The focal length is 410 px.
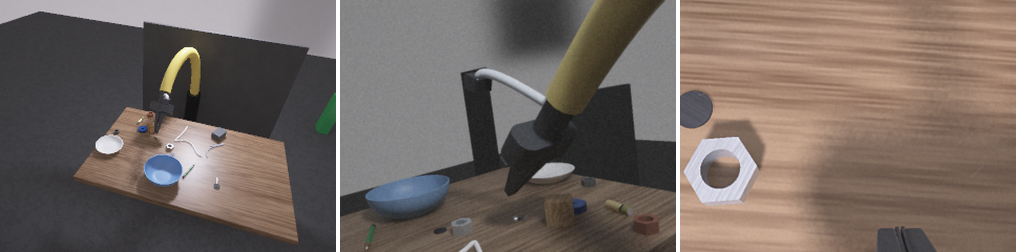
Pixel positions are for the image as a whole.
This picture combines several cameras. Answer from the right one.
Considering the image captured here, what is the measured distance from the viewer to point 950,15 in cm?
26.4

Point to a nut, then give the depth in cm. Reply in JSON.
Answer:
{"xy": [708, 158], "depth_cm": 21.0}

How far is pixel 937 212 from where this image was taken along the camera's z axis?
227mm

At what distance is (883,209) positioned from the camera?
0.224m

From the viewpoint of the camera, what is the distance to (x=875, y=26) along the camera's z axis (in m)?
0.257

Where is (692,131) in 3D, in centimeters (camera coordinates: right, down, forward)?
(-8.8, 0.3, 22.5)

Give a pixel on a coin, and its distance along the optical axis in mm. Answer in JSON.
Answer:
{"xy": [693, 110], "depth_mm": 226}

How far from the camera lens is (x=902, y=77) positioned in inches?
9.77

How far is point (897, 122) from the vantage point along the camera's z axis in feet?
0.785

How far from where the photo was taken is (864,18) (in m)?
0.258

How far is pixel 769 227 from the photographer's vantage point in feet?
0.705
